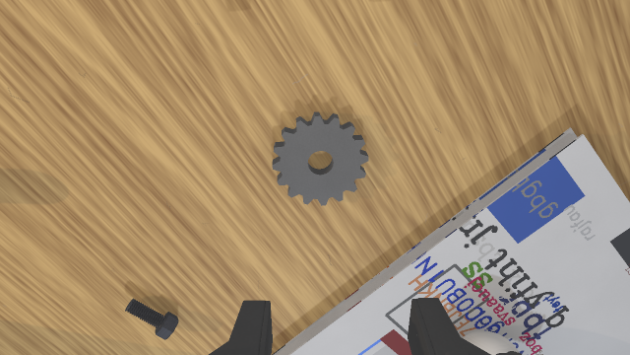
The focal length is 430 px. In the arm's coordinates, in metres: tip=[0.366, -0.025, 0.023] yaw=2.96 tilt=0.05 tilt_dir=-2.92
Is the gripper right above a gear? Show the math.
Gear: pixel (311, 143)
Spot straight below the gripper: (321, 200)
Error right in the picture ≈ -0.005 m
Error up in the picture ≈ 0.035 m
Picture right, in the arm's axes = (cos(yaw), sin(yaw)) = (cos(2.96), sin(2.96)) = (-0.984, 0.181)
Picture up, in the arm's axes = (-sin(yaw), cos(yaw)) = (-0.181, -0.984)
Move = error right × picture right + error up × picture up = -0.005 × (-0.984, 0.181) + 0.035 × (-0.181, -0.984) = (-0.001, -0.035) m
New position = tip + move = (0.366, -0.025) + (-0.001, -0.035) = (0.365, -0.060) m
Length of the move = √((-0.001)² + (-0.035)²) = 0.035 m
Lined up (within 0.02 m)? 0.035 ≥ 0.02, so no
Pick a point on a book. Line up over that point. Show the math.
Book: pixel (507, 267)
Spot straight below the gripper: (321, 200)
Error right in the picture ≈ 0.102 m
Error up in the picture ≈ -0.040 m
Picture right, in the arm's axes = (cos(yaw), sin(yaw)) = (cos(2.96), sin(2.96)) = (-0.984, 0.181)
Picture up, in the arm's axes = (-sin(yaw), cos(yaw)) = (-0.181, -0.984)
Move = error right × picture right + error up × picture up = 0.102 × (-0.984, 0.181) + (-0.040) × (-0.181, -0.984) = (-0.093, 0.058) m
New position = tip + move = (0.366, -0.025) + (-0.093, 0.058) = (0.273, 0.033) m
Length of the move = √((-0.093)² + 0.058²) = 0.110 m
Lined up to begin with (within 0.02 m)? 0.110 ≥ 0.02, so no
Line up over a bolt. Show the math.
Bolt: pixel (155, 319)
Spot straight below the gripper: (321, 200)
Error right in the picture ≈ -0.095 m
Error up in the picture ≈ -0.066 m
Picture right, in the arm's axes = (cos(yaw), sin(yaw)) = (cos(2.96), sin(2.96)) = (-0.984, 0.181)
Picture up, in the arm's axes = (-sin(yaw), cos(yaw)) = (-0.181, -0.984)
Move = error right × picture right + error up × picture up = -0.095 × (-0.984, 0.181) + (-0.066) × (-0.181, -0.984) = (0.105, 0.048) m
New position = tip + move = (0.366, -0.025) + (0.105, 0.048) = (0.471, 0.023) m
Length of the move = √(0.105² + 0.048²) = 0.115 m
Lined up to begin with (within 0.02 m)? 0.115 ≥ 0.02, so no
